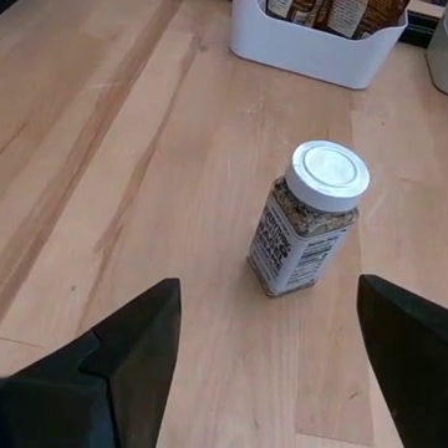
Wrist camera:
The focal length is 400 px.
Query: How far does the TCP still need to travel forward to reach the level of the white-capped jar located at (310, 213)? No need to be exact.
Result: 12 cm
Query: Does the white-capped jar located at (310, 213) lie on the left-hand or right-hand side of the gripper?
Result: right
